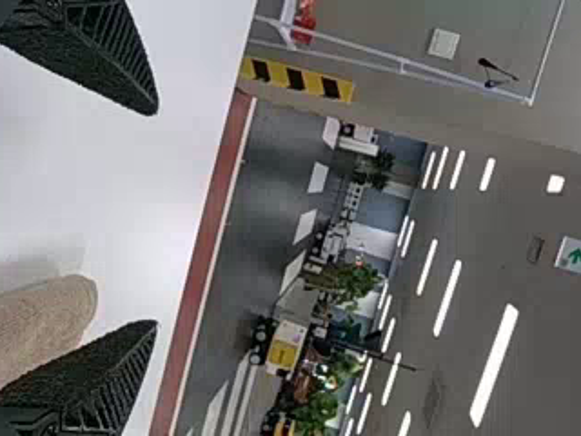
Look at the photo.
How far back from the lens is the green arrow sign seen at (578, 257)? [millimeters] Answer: Roughly 2579 millimeters.
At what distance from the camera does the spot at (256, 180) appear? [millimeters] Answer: Roughly 3770 millimeters.
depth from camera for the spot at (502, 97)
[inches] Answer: Estimated at 69.9 inches.
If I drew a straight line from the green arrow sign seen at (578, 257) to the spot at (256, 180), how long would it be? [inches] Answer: 105.1 inches
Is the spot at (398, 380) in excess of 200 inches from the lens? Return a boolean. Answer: true
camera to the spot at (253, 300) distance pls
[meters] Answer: I'd estimate 4.999 meters.
